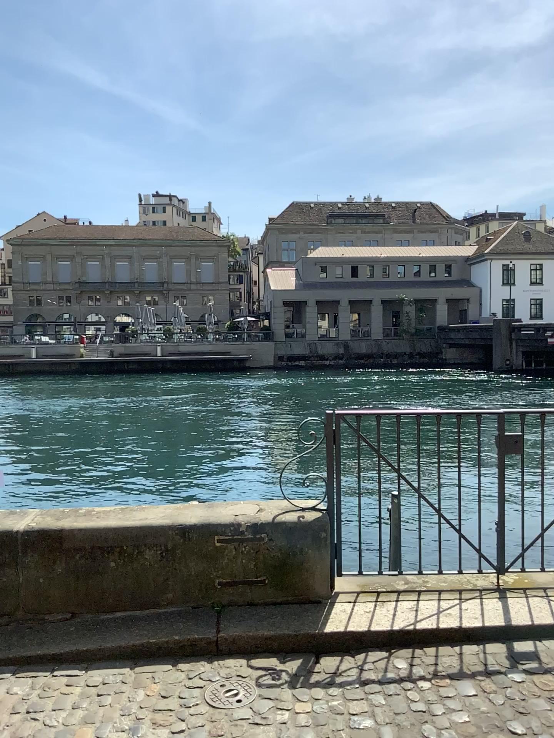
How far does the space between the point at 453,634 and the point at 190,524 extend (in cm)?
148

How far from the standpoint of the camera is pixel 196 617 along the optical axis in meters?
3.28

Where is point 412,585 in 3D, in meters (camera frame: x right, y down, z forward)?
(0.79, 1.28, 3.60)

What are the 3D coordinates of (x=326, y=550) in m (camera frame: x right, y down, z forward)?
(0.27, 1.04, 3.47)

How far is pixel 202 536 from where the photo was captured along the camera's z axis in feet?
11.2

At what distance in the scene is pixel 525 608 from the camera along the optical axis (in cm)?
322

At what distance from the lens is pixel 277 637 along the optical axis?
3.07 meters

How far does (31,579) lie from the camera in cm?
335

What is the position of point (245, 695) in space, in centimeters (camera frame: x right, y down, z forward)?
(-14, 141, 263)

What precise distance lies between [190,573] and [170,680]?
2.23 feet

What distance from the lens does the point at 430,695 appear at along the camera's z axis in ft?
8.53

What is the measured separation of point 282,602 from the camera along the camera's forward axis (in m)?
3.41

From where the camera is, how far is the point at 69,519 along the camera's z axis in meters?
3.40

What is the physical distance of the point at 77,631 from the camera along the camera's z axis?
320 cm
